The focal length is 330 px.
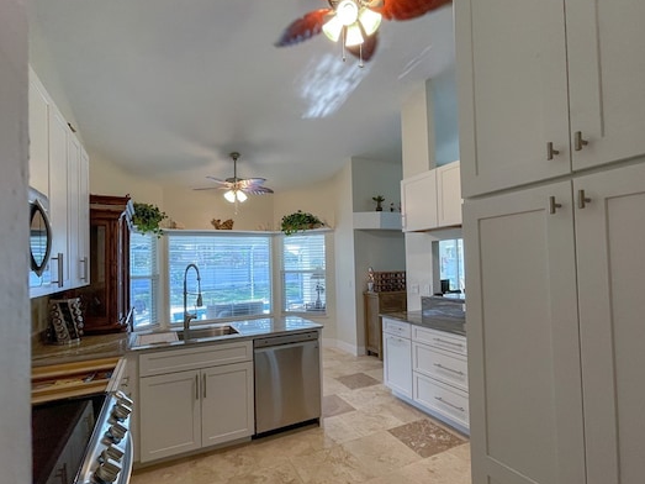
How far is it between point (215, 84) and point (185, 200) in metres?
2.97

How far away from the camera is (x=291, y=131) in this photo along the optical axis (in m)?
4.24

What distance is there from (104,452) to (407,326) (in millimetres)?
2776

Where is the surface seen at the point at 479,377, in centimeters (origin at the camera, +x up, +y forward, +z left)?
(-47, 112, -54)

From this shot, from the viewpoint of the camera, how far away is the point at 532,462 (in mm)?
947

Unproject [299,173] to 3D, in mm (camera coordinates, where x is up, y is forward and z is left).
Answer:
(1131, 5562, 402)

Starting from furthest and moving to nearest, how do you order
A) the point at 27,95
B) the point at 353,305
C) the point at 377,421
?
the point at 353,305 → the point at 377,421 → the point at 27,95

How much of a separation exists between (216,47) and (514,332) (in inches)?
115

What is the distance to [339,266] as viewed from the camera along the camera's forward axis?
18.4 feet

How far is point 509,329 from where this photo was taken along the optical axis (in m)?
1.02

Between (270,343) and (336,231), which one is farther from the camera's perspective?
(336,231)

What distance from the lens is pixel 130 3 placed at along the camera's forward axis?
7.28ft

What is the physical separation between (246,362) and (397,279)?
130 inches

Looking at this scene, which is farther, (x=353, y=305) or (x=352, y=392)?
(x=353, y=305)

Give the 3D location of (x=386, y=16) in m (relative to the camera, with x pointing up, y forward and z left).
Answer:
(1.70, 2.61, -0.48)

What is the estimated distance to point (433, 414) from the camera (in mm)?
3009

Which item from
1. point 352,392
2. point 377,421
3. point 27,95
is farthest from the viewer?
point 352,392

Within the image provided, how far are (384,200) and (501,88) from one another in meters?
4.48

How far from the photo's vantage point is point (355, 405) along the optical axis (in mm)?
3311

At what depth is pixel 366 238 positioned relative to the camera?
5291mm

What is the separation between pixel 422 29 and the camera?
2855 mm

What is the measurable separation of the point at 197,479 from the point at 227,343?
913 mm

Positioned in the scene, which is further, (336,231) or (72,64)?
(336,231)
